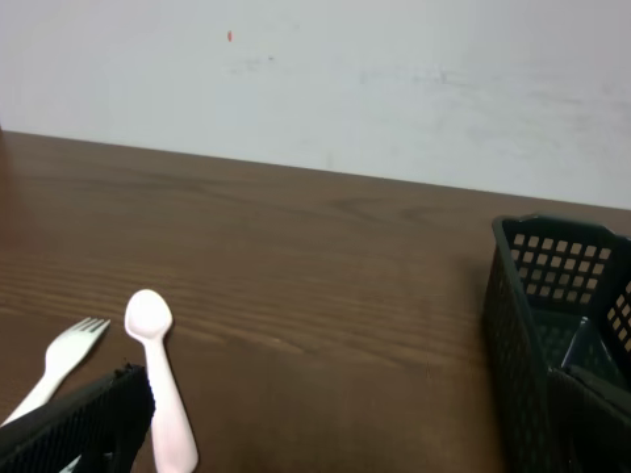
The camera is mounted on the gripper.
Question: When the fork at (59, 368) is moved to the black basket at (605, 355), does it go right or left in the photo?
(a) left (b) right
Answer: (b) right

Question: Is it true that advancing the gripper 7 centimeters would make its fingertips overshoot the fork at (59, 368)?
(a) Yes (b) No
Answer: (b) No

